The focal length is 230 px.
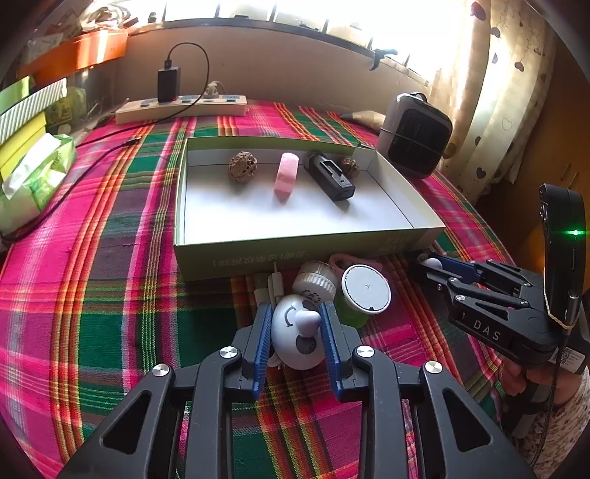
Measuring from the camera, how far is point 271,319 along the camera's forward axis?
0.375ft

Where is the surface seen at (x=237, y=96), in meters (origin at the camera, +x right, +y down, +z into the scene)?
(-0.113, -0.303, 0.362)

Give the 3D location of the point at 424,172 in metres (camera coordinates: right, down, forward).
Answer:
(0.222, -0.134, 0.328)

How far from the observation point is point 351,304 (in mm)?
121

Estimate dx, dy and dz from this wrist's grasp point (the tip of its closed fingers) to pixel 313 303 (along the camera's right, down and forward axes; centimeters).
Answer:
(1.1, -0.4, 0.0)

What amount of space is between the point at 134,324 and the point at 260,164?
0.204 metres

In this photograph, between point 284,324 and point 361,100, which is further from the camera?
point 361,100

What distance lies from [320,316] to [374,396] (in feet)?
0.186

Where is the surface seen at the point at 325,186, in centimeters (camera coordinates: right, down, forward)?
(3.2, -6.8, 23.3)

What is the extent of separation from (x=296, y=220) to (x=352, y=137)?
0.308 meters

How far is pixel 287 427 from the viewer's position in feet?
0.313

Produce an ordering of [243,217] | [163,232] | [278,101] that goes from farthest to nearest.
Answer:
[278,101], [243,217], [163,232]

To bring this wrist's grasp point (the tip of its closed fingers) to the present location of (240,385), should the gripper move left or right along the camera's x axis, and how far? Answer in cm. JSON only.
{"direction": "left", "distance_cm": 1.8}

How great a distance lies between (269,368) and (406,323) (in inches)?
4.30

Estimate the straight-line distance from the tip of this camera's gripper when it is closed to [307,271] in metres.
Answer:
0.024

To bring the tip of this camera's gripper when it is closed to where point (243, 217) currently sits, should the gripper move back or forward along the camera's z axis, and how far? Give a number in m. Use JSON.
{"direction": "forward", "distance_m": 0.054}

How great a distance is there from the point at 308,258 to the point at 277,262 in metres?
0.021

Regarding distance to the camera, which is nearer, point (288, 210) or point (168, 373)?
point (168, 373)

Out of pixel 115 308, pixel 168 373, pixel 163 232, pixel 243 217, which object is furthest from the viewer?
pixel 243 217

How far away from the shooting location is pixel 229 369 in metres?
0.070

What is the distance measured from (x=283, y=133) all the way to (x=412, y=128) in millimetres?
204

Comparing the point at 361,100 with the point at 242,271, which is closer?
the point at 242,271

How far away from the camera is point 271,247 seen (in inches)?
5.24

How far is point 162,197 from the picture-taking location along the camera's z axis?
0.180m

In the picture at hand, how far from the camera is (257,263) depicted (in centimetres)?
14.2

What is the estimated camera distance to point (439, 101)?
42.9 cm

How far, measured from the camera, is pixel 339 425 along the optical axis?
10.1cm
